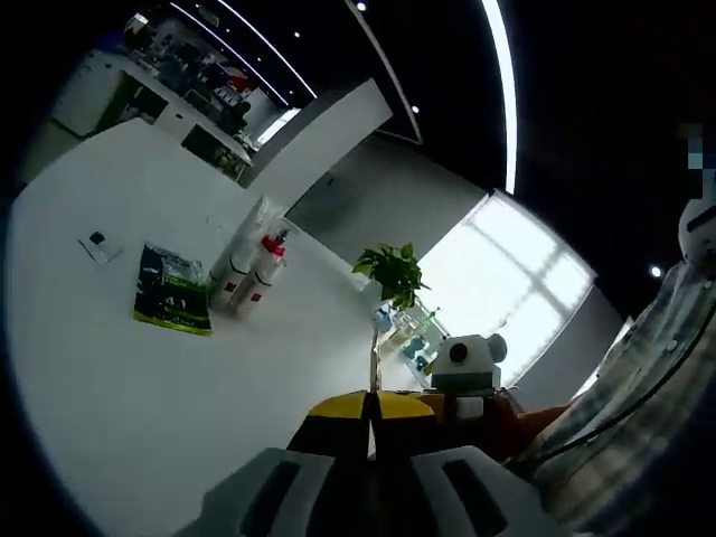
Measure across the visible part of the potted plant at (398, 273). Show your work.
Real size: about 30.2 cm
Edge pixels: (374, 249), (415, 290)
Size in the image = sqrt((415 - 374)^2 + (290 - 249)^2) = 58 px
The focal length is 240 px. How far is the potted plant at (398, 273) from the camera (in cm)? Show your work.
Distance = focal length * real size / size in the image = 240 * 30.2 / 58 = 125.0 cm
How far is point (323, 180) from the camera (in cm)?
356.3
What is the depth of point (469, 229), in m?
2.581
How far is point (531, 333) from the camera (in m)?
2.028
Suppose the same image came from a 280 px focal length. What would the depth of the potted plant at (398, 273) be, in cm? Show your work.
Distance = focal length * real size / size in the image = 280 * 30.2 / 58 = 145.8 cm
